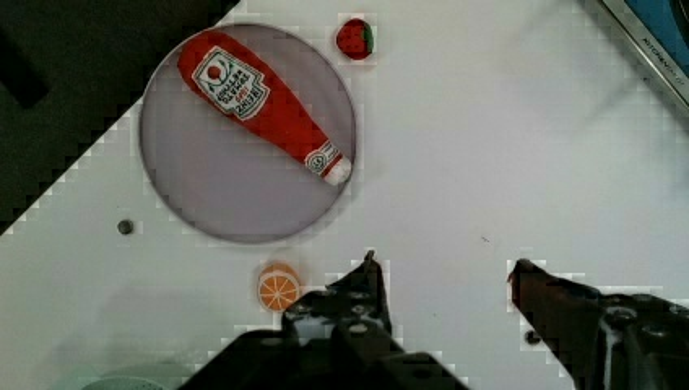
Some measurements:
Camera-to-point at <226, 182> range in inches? 19.3 inches
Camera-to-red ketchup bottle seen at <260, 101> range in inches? 17.7 inches
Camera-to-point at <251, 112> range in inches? 17.8 inches
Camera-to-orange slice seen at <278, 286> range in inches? 19.4 inches
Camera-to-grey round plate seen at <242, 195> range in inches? 19.3 inches
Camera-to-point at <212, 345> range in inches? 19.7 inches
